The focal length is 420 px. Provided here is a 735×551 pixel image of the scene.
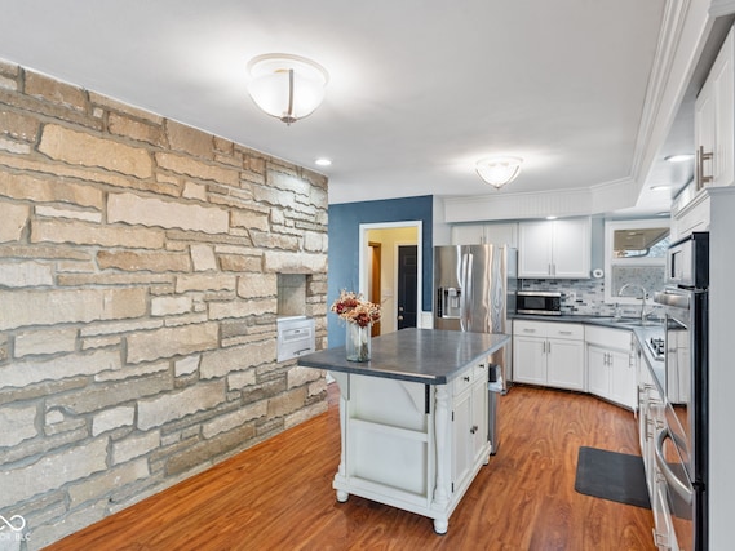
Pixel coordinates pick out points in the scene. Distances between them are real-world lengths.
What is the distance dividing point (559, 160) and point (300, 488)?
3338 millimetres

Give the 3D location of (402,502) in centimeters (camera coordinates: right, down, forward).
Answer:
(20, 130, 241)

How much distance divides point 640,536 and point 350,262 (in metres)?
4.37

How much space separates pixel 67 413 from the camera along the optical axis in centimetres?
232

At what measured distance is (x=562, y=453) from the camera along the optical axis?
3240 mm

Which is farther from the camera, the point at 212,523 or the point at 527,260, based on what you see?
the point at 527,260

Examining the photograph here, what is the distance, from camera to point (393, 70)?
215 cm

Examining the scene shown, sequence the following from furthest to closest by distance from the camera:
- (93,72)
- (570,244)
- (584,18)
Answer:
1. (570,244)
2. (93,72)
3. (584,18)

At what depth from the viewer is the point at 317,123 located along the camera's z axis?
2.93m

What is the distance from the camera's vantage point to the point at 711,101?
145 cm

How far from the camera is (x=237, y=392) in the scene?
334 centimetres

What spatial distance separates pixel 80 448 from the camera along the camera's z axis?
2.38 m

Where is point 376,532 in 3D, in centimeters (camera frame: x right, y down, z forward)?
(5, 139, 230)

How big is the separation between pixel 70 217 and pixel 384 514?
94.9 inches

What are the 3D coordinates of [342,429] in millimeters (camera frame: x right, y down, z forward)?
(-149, 952, 2635)

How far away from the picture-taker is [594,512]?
2.45 metres

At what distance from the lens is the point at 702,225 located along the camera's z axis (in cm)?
145

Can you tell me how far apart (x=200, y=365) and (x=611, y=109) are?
10.5 feet

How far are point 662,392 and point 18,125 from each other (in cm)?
330

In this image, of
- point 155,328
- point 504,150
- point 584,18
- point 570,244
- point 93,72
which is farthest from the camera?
point 570,244

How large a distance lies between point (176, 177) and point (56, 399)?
1491 millimetres

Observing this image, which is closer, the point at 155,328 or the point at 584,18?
the point at 584,18

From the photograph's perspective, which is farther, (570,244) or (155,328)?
(570,244)
